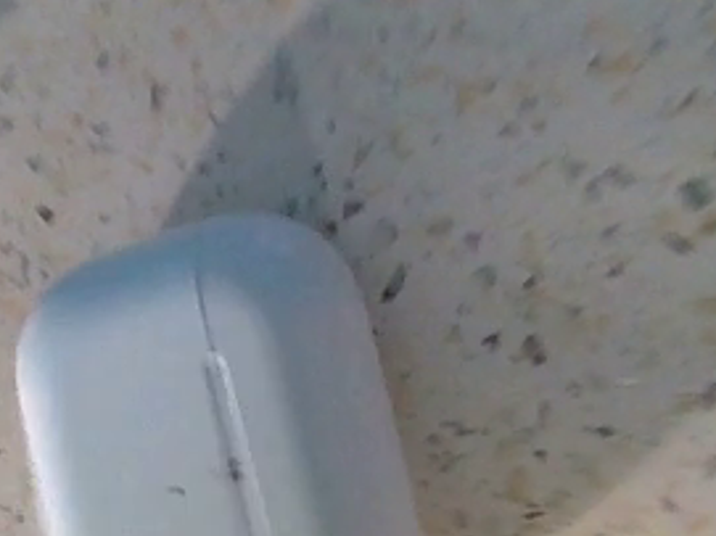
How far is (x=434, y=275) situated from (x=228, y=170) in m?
0.03

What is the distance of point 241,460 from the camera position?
0.363ft

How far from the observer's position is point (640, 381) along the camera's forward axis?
123 millimetres

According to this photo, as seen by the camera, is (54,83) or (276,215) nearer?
(276,215)

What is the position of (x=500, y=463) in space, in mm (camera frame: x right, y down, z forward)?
(16, 23, 126)

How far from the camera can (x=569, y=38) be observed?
0.13m

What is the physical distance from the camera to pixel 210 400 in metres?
0.11

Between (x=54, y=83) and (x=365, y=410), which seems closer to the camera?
(x=365, y=410)

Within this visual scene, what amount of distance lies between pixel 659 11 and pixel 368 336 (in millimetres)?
49

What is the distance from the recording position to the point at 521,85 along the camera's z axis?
12.8cm

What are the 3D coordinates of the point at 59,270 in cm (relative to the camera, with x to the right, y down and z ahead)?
(-4.2, 0.0, 14.0)

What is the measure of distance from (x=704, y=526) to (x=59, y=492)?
0.07 m

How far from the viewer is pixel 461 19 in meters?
0.13

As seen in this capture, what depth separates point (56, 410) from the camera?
11.7cm

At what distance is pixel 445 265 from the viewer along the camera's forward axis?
0.13 metres

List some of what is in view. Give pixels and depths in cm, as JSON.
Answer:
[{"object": "white charging case", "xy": [225, 473], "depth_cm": 11.1}]
